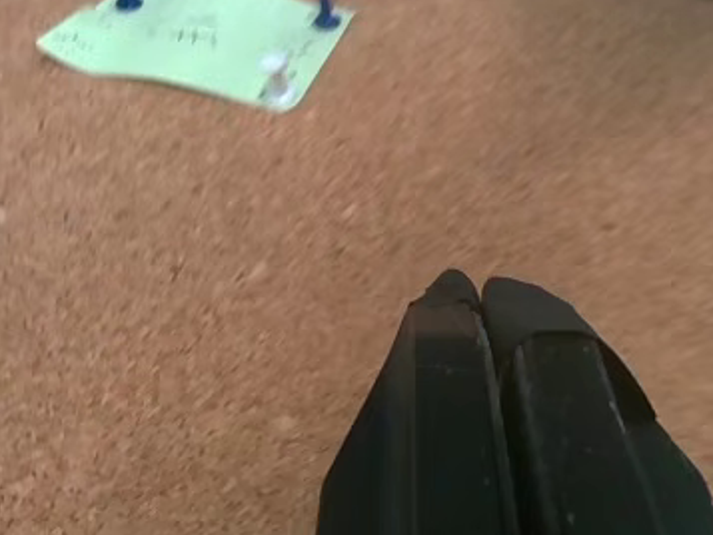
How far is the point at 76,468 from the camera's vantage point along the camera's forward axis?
136 millimetres

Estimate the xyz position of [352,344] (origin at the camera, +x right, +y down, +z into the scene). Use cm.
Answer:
(-0.1, 1.5, 15.0)

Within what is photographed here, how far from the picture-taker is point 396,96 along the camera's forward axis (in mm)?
200

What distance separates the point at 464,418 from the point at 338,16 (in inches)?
7.06

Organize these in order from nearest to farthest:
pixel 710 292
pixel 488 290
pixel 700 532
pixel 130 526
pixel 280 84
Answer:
pixel 700 532 < pixel 488 290 < pixel 130 526 < pixel 710 292 < pixel 280 84

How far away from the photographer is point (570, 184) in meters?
0.18

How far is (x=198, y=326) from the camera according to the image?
0.15 meters

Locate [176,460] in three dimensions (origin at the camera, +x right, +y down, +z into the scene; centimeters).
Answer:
(-3.0, 3.2, 13.6)

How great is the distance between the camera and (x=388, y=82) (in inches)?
8.04

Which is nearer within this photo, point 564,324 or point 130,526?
point 564,324

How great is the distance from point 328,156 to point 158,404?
72 mm

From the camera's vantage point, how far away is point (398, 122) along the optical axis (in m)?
0.19

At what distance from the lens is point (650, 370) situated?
0.14m

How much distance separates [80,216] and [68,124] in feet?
0.11

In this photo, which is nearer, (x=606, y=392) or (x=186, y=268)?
(x=606, y=392)

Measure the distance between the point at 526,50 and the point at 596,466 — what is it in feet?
0.56

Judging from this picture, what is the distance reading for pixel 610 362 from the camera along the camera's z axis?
7.5cm

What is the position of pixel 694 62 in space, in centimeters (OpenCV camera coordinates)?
(9.2, -5.6, 20.5)

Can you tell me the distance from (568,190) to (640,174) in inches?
0.72

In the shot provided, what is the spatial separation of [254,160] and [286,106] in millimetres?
21

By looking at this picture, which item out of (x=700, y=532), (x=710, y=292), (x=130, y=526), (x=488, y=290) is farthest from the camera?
(x=710, y=292)

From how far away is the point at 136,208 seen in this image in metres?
0.18

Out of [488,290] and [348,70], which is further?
[348,70]
